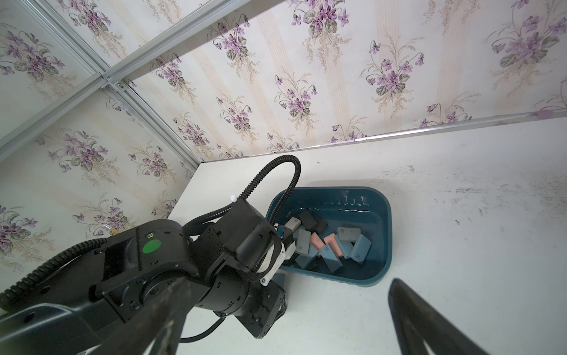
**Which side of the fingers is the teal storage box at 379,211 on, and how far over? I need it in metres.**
right by 0.177 metres

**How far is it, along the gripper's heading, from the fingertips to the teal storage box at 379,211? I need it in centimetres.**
25.0 centimetres

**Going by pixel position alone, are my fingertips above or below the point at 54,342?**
above

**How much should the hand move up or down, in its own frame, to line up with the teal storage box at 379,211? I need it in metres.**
down by 0.137 metres

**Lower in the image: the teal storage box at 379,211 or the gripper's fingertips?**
the gripper's fingertips

